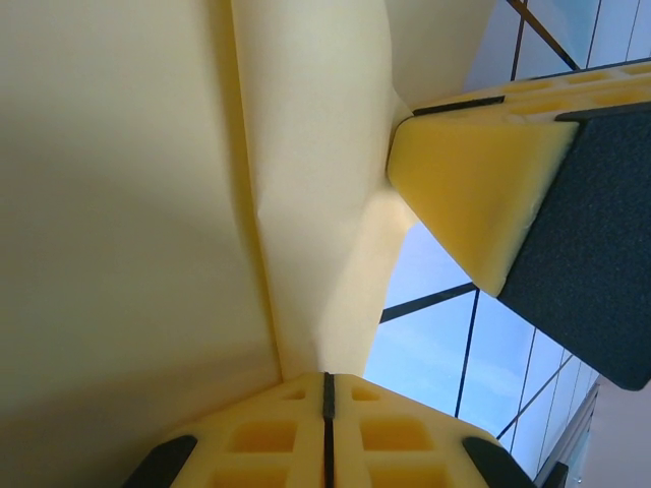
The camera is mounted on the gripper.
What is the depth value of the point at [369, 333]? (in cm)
Depth: 10.8 cm.
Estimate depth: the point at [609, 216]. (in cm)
Roughly 6.3 cm from the viewpoint.
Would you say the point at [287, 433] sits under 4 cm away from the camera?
No
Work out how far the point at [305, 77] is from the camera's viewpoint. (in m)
It's about 0.072 m away.
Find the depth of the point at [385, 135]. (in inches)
It's roughly 3.6 in from the lens.
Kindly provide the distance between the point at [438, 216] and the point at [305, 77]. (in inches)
It comes to 1.5 in.
